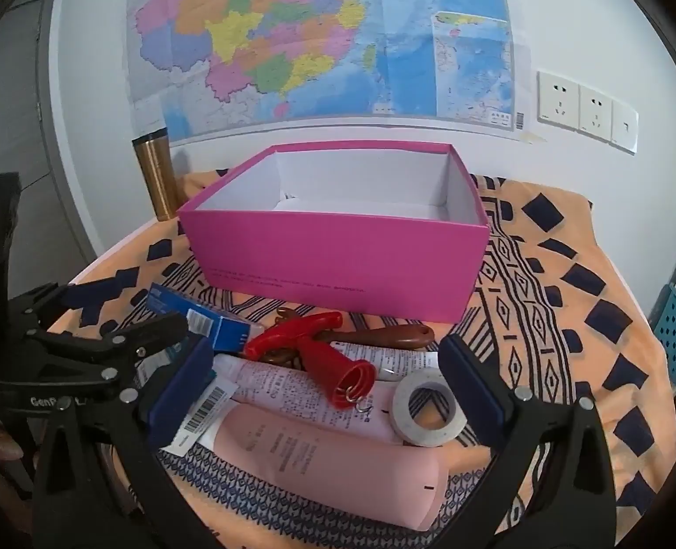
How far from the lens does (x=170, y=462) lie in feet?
0.448

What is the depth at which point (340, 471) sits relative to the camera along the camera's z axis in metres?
0.127

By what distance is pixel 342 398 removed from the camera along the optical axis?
15.7 centimetres

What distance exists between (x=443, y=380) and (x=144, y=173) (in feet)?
1.997

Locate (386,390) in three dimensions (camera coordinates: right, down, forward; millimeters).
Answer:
(35, 83, 179)

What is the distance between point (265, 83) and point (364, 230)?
1.332 ft

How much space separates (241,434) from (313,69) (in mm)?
501

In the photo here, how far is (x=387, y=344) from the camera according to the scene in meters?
0.216

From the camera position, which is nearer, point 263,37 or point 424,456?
point 424,456

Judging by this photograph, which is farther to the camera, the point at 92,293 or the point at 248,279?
the point at 248,279

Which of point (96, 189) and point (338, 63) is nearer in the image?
point (338, 63)

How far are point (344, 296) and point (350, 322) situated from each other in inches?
1.01

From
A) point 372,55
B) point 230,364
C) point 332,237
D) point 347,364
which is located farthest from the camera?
point 372,55

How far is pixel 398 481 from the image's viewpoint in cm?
12.5

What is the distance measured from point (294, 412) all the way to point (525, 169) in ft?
1.556

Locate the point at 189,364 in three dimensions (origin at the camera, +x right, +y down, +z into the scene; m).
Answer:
(-0.050, 0.031, 0.078)

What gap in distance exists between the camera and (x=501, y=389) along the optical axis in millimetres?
69

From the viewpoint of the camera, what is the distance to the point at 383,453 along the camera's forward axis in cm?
14.0

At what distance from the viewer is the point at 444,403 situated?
0.176 metres

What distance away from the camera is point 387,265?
21.2cm

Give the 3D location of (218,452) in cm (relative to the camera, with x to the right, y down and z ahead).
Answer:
(-7.5, 11.7, 13.5)

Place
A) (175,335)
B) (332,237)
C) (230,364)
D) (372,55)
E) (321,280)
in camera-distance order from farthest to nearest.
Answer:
(372,55) > (321,280) > (332,237) > (230,364) > (175,335)

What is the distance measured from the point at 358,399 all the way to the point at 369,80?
1.433 feet
